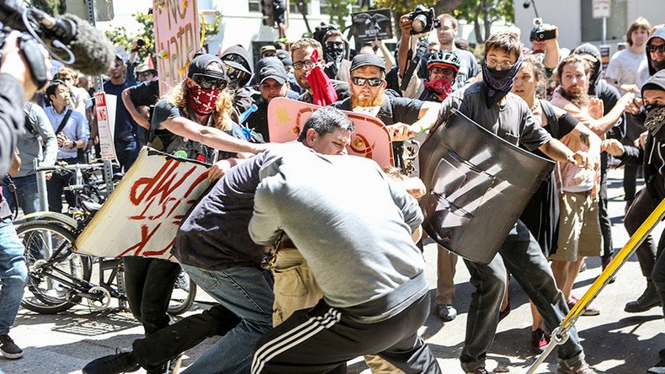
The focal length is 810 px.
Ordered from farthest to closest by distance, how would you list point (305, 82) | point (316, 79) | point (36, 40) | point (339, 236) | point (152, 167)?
point (305, 82) > point (316, 79) > point (152, 167) > point (339, 236) > point (36, 40)

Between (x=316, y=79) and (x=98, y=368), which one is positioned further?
(x=316, y=79)

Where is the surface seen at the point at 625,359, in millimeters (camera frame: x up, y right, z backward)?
(-1056, 1799, -4949)

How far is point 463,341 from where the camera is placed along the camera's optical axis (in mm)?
5457

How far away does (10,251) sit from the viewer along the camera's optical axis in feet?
16.5

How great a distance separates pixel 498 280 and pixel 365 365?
1.08 meters

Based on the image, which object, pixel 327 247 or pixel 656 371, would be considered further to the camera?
pixel 656 371

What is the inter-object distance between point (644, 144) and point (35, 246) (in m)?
4.42

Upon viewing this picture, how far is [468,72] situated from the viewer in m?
7.72

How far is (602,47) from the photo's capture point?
49.0 feet

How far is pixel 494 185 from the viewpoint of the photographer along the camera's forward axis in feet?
14.0

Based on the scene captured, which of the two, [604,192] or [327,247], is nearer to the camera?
[327,247]

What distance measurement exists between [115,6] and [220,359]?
96.3ft

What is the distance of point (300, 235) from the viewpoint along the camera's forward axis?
10.5ft

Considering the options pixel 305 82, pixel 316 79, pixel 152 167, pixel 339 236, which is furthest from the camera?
pixel 305 82

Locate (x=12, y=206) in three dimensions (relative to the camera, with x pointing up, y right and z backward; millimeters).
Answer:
(-192, -3102, -7816)

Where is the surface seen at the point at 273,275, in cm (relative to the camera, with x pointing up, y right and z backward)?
(-40, -27, -369)

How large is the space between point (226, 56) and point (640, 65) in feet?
15.8

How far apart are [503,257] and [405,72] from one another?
3.08 meters

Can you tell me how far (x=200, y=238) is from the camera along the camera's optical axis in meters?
3.88

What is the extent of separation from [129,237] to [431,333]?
7.72 feet

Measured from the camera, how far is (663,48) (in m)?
6.04

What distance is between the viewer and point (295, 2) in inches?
1384
